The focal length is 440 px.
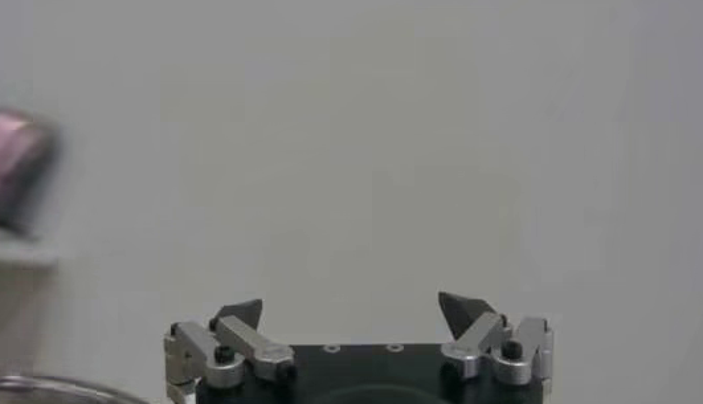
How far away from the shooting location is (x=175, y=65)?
91.9 centimetres

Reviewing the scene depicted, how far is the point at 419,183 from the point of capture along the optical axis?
0.601 m

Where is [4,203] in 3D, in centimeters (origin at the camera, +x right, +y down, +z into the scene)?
(-76.8, 0.3, 92.3)

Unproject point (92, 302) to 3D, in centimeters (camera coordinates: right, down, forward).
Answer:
(-49.3, 19.1, 80.2)

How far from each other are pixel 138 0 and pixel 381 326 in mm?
999

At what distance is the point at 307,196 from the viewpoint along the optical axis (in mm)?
673

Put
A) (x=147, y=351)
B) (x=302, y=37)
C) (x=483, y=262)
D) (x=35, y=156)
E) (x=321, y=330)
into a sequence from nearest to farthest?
(x=483, y=262) → (x=321, y=330) → (x=147, y=351) → (x=302, y=37) → (x=35, y=156)

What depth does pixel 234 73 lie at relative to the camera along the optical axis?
831 millimetres

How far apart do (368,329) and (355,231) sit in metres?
0.135

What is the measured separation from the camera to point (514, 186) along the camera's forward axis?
54.5 centimetres

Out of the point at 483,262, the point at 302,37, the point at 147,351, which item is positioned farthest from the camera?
the point at 302,37

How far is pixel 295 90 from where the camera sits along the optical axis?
0.751 m

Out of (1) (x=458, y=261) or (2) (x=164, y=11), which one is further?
(2) (x=164, y=11)

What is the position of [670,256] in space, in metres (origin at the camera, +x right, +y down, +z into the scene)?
(0.340, 0.058, 0.475)

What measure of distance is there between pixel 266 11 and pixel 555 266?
0.689 m

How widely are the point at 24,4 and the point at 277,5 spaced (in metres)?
0.932

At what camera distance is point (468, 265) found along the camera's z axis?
540 mm

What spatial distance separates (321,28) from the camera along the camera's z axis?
2.520ft

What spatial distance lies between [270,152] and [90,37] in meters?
0.734

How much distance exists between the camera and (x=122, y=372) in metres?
0.720

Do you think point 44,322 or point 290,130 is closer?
point 290,130

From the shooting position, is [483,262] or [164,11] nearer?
[483,262]

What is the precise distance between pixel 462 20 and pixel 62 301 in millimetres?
893
